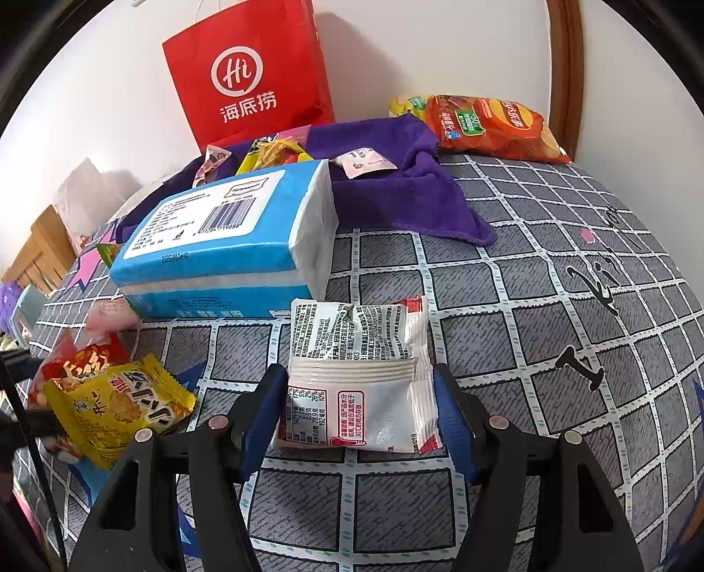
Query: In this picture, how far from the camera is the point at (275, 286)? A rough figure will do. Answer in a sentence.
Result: The z-distance from the camera to the point at (275, 286) is 129 mm.
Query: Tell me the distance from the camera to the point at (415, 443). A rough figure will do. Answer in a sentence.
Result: The distance between the lens and the point at (415, 443) is 95 mm.
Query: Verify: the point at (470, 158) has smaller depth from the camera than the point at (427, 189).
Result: No.
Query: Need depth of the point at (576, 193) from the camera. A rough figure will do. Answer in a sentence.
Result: The camera's distance to the point at (576, 193) comes out to 214 mm.
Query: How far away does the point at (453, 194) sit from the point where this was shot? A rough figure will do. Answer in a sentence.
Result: The point at (453, 194) lies at roughly 169 mm from the camera.
